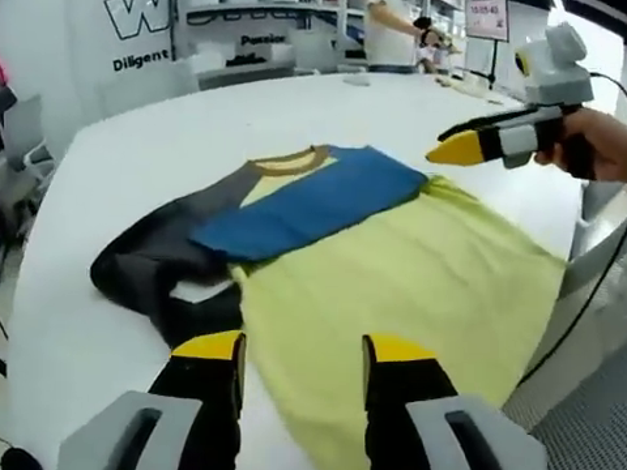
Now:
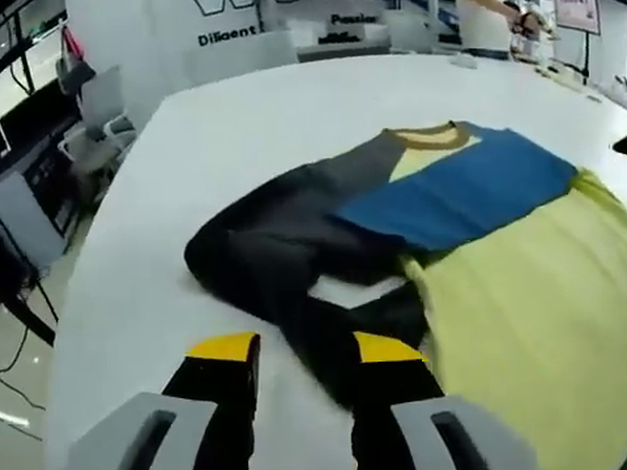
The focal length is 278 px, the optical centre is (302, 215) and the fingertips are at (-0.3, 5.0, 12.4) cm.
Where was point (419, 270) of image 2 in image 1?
[242, 274]
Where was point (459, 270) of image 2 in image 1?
[279, 273]
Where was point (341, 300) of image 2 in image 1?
[192, 298]
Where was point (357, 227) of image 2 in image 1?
[202, 246]
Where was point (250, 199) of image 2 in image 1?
[136, 227]
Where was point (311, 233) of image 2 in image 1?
[173, 252]
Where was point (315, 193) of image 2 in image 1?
[181, 221]
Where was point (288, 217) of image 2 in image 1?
[160, 240]
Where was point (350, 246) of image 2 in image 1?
[198, 259]
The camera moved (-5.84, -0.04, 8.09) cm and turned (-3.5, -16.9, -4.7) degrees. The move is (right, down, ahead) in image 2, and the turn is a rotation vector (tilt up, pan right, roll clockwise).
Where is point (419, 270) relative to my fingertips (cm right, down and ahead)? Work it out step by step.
Match in image 1: (242, 274)
Lens distortion: too large to triangulate
Depth by eye ≈ 16.5 cm
Right of the camera ≈ 7.5 cm
Down from the camera ≈ 3.6 cm
Offset = (right, down, depth) − fingertips = (7.5, 3.6, 16.5) − (-0.3, 5.0, 12.4) = (7.8, -1.4, 4.1) cm
Between the fingers? no
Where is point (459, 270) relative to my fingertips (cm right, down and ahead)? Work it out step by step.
Match in image 1: (279, 273)
Lens distortion: too large to triangulate
Depth by eye ≈ 17.1 cm
Right of the camera ≈ 11.1 cm
Down from the camera ≈ 3.9 cm
Offset = (right, down, depth) − fingertips = (11.1, 3.9, 17.1) − (-0.3, 5.0, 12.4) = (11.4, -1.1, 4.7) cm
Between the fingers? no
